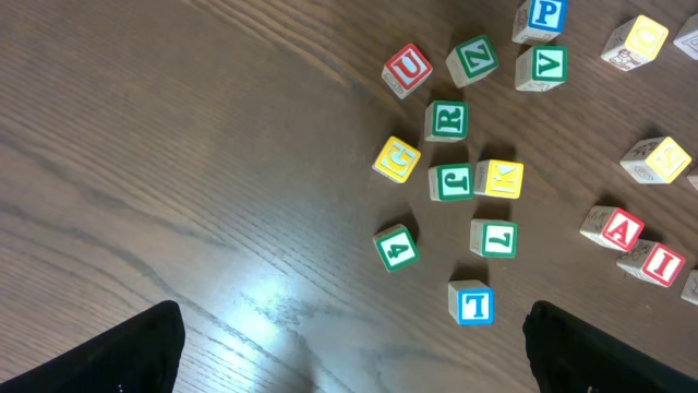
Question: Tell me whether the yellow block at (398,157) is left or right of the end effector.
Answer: Right.

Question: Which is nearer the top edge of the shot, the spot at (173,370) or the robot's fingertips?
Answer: The robot's fingertips.

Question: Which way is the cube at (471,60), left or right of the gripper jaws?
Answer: Right.

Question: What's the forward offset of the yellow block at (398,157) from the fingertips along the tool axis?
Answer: About 21.3 cm.

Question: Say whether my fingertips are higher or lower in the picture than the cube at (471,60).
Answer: Lower.

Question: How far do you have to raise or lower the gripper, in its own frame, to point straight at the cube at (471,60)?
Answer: Up 4.5 cm.

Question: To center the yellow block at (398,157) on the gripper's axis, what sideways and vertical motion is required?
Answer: Right 4.0 cm, down 3.0 cm.

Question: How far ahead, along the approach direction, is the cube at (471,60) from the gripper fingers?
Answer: About 24.7 cm.

